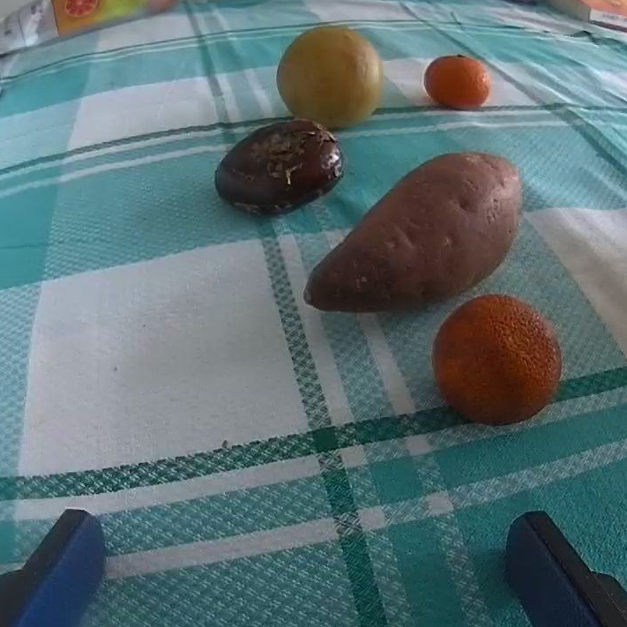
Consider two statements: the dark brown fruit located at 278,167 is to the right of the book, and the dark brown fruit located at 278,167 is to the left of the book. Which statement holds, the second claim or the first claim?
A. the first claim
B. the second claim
B. the second claim
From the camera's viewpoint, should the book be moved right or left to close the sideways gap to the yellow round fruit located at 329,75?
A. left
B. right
A. left
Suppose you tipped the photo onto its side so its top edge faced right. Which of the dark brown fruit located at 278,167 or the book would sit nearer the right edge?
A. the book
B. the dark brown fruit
A. the book
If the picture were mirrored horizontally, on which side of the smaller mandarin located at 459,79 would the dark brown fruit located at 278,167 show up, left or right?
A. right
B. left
A. right
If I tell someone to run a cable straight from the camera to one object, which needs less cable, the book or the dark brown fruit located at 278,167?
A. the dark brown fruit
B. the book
A. the dark brown fruit
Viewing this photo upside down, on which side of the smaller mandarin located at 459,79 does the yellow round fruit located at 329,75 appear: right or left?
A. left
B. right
B. right
